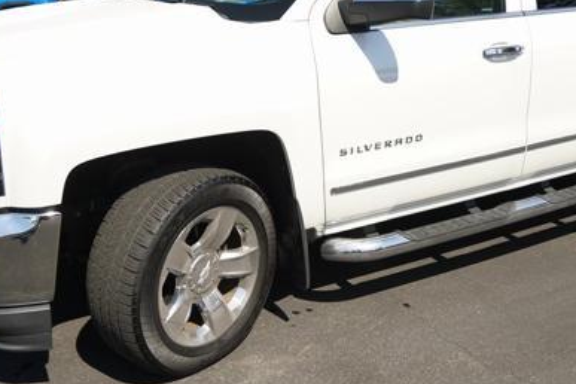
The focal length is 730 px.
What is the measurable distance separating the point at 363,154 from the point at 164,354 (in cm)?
121

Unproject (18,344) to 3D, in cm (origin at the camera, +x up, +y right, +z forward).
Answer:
(-56, -100, 281)

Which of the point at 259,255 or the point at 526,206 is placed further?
the point at 526,206

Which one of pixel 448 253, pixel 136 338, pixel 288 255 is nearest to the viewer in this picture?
pixel 136 338

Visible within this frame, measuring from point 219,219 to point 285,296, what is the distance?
102cm

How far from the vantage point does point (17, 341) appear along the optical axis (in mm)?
2801

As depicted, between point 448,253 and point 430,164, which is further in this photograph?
point 448,253

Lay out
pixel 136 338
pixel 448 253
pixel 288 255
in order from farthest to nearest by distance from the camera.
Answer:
pixel 448 253 > pixel 288 255 > pixel 136 338

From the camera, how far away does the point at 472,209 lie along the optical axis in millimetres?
3950

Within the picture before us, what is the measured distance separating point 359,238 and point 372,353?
1.77ft

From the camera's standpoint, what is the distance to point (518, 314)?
3.71 metres

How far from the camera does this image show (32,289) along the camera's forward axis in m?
2.71

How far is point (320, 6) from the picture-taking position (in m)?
3.13

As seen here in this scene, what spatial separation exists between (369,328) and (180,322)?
976 mm

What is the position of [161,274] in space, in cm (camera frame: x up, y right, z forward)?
(-32, -50, 293)

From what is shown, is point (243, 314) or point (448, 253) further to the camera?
point (448, 253)

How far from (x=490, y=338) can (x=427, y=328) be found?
0.97ft

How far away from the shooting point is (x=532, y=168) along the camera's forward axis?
13.1ft

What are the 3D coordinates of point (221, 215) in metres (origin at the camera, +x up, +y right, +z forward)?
(-0.09, -0.28, 3.06)

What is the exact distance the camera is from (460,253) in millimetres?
4447

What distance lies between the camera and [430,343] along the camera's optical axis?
3442 millimetres

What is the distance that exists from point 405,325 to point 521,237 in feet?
4.87

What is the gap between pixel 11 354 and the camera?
11.2 feet
